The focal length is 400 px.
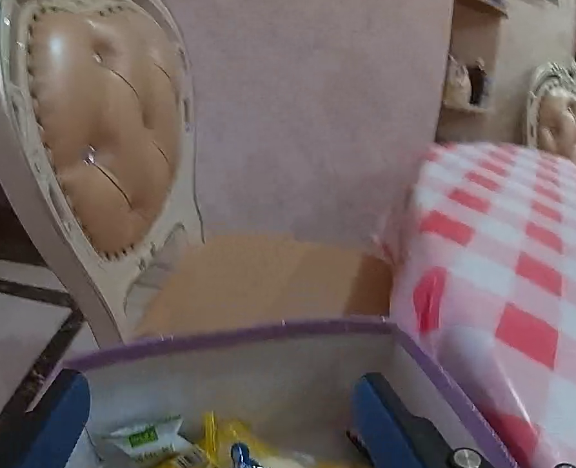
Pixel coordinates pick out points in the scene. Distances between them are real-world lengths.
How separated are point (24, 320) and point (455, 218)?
4.611 feet

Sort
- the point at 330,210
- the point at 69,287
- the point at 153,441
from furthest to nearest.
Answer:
the point at 330,210 > the point at 69,287 > the point at 153,441

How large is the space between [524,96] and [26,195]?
5.621 feet

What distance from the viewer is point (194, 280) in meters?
0.728

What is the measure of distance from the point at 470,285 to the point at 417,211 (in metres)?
0.146

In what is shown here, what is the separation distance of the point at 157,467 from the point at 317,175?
1.074m

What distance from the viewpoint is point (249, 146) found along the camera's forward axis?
1.213 metres

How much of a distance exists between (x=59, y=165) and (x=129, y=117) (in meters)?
0.165

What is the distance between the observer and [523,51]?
128.4 centimetres

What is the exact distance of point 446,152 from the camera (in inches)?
26.64

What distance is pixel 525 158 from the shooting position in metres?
0.778

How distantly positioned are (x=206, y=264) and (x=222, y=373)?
52.7cm

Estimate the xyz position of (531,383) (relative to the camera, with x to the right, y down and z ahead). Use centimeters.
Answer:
(17.1, 9.5, 22.1)

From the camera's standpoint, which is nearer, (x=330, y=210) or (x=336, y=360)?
(x=336, y=360)

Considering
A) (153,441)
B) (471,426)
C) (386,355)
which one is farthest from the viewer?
(386,355)

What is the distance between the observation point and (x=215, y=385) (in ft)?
0.858

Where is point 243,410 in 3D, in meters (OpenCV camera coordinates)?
(-0.030, 0.132, 0.276)

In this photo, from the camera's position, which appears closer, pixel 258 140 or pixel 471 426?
pixel 471 426

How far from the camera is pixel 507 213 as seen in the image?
0.472m

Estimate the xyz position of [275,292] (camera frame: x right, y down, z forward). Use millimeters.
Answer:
(-23, 106, 713)

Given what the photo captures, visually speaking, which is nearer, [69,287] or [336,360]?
[336,360]

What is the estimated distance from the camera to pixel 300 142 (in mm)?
1192

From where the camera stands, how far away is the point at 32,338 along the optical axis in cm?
112.5
